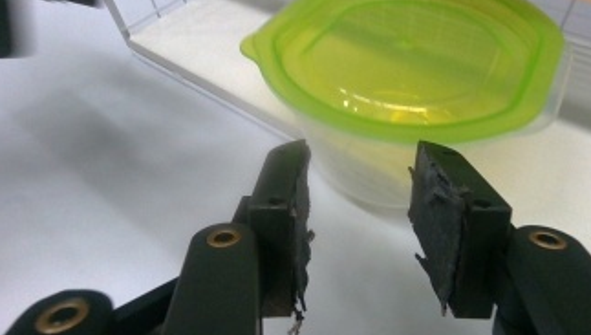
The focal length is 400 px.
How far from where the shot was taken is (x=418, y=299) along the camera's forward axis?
0.157 meters

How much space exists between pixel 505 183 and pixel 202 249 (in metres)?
0.147

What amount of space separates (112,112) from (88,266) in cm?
10.5

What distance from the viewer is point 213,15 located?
11.18 inches

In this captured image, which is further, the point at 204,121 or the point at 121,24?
the point at 121,24

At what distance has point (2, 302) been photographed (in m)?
0.178

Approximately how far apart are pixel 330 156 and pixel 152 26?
173 millimetres

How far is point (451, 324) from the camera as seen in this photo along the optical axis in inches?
5.88

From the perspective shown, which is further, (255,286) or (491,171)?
(491,171)

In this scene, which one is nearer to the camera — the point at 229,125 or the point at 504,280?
the point at 504,280

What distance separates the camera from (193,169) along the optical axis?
0.215 meters

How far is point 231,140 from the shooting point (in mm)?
225

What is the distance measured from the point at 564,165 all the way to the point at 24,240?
253mm

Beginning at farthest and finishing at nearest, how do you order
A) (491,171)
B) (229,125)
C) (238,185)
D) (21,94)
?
(21,94), (229,125), (238,185), (491,171)

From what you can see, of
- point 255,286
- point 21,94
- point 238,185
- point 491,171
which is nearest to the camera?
point 255,286

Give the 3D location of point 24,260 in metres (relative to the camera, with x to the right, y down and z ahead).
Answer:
(-0.123, 0.042, 0.190)

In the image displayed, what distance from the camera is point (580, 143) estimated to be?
17.7 centimetres

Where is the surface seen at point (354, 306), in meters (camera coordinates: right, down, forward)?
(0.024, 0.055, 0.159)

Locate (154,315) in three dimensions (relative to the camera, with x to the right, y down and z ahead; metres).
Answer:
(-0.023, 0.024, 0.067)

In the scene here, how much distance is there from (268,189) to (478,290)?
0.045 metres

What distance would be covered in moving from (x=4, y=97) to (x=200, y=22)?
13.6cm

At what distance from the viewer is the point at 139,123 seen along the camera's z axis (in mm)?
242

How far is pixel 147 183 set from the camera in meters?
0.211
